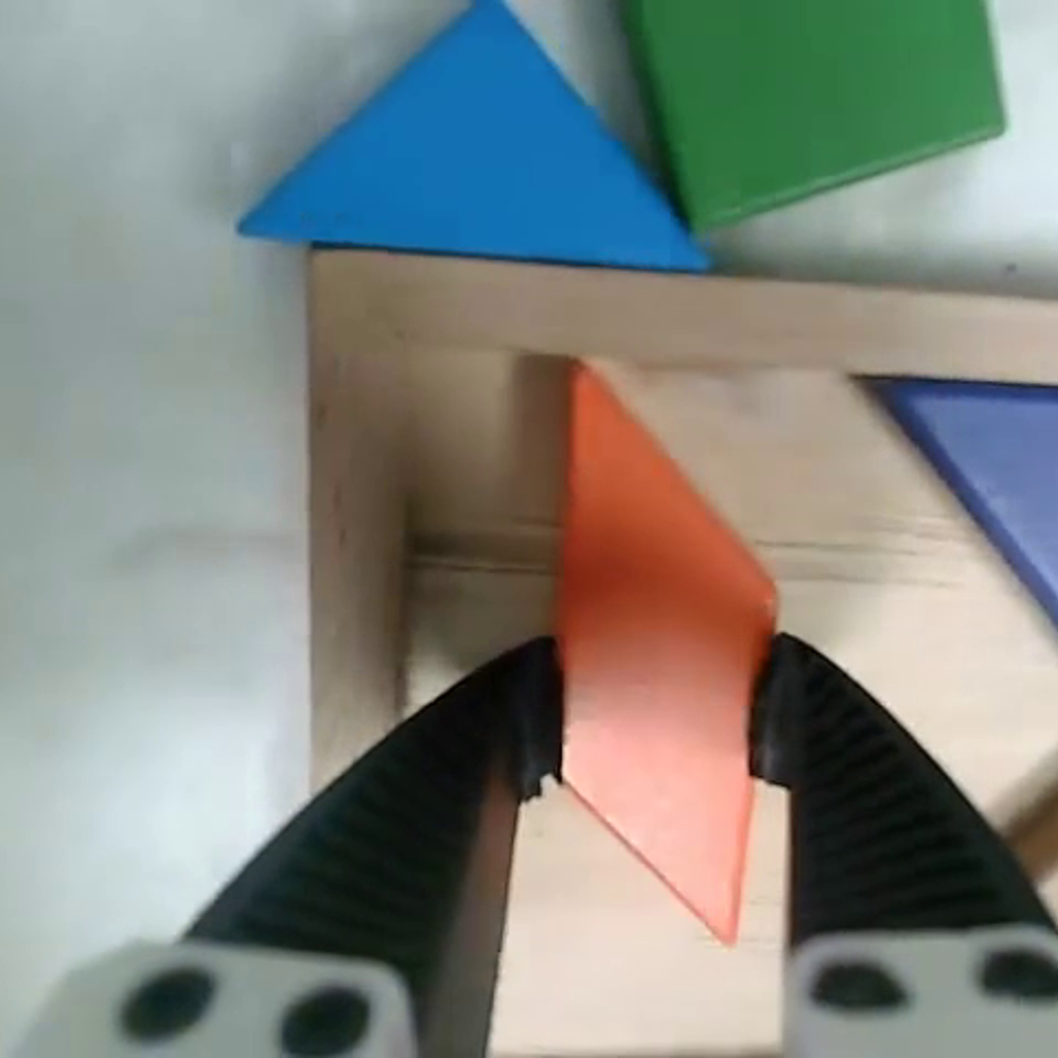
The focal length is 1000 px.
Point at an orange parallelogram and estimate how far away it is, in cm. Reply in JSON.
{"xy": [660, 640], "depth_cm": 12.5}
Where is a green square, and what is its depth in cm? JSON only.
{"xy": [812, 87], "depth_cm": 10.7}
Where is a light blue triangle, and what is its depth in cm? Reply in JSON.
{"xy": [472, 166], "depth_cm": 10.4}
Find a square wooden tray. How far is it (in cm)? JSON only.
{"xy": [360, 552], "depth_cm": 11.6}
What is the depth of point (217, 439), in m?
0.113
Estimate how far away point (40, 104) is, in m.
0.101
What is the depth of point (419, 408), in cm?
11.9
